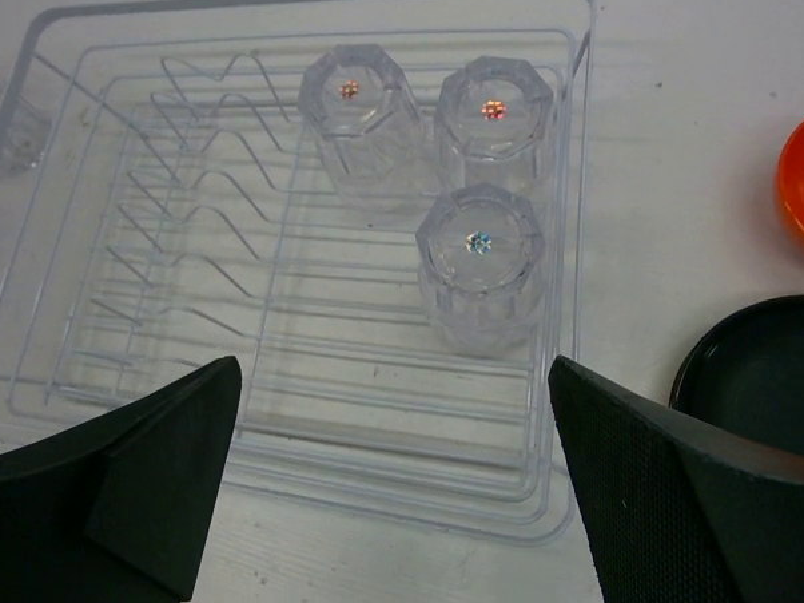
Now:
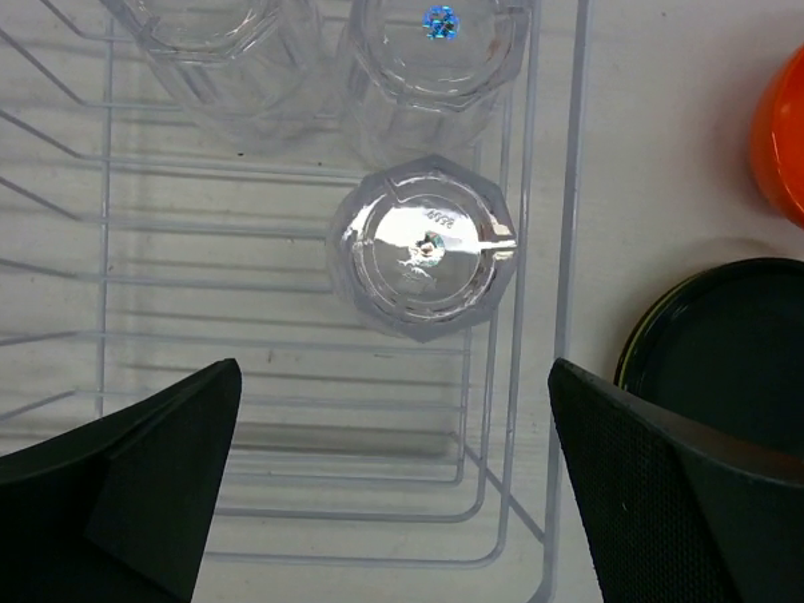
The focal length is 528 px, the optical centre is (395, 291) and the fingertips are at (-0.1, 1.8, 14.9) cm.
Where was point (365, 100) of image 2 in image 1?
[449, 167]
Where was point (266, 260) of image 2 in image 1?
[380, 298]
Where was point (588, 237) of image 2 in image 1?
[639, 288]
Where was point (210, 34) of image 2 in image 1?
[354, 123]
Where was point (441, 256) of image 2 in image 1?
[487, 249]
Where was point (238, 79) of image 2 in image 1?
[369, 150]
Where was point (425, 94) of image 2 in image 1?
[484, 152]
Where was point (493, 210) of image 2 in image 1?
[524, 215]
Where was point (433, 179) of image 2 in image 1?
[483, 198]
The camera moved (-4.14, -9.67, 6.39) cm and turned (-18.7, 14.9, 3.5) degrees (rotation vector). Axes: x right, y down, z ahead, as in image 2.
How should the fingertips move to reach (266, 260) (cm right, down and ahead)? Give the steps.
Match in image 1: (380, 298)
Lens distortion: small
With the camera's turn undone = (380, 298) rotated by (18.7, -14.9, -3.5) degrees = (227, 121)
Parallax in y = 121 - 260 = -139 px
Pixels from centre = 121 - 291 = -170 px
Depth = (focal length * move down - pixels from centre * move ahead) / parallax = (528 * (-9.67) - (-170) * 6.39) / (-139) = (-5105.76 - (-1086.3)) / (-139) = -4019.46 / (-139) = 28.9 cm
Right of the camera = (x - centre x) * depth / focal length = (266 - 395) * 28.9 / 528 = -7.1 cm
Down from the camera = (y - centre y) * depth / focal length = (260 - 291) * 28.9 / 528 = -1.7 cm
Offset = (right, down, depth) - fingertips = (-7.1, -1.7, 28.9) - (-0.1, 1.8, 14.9) = (-7.0, -3.5, 14.0) cm
Between the fingers? no
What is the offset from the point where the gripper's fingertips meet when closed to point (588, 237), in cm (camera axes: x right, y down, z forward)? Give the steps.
Match in image 1: (639, 288)
Lens distortion: small
With the camera's turn undone = (639, 288) rotated by (18.7, -14.9, -3.5) degrees = (490, 105)
Parallax in y = 105 - 237 = -132 px
Pixels from centre = 105 - 291 = -186 px
Depth = (focal length * move down - pixels from centre * move ahead) / parallax = (528 * (-9.67) - (-186) * 6.39) / (-132) = (-5105.76 - (-1188.54)) / (-132) = -3917.22 / (-132) = 29.7 cm
Right of the camera = (x - centre x) * depth / focal length = (588 - 395) * 29.7 / 528 = 10.9 cm
Down from the camera = (y - centre y) * depth / focal length = (237 - 291) * 29.7 / 528 = -3.0 cm
Offset = (right, down, depth) - fingertips = (10.9, -3.0, 29.7) - (-0.1, 1.8, 14.9) = (11.0, -4.8, 14.8) cm
Between the fingers? no
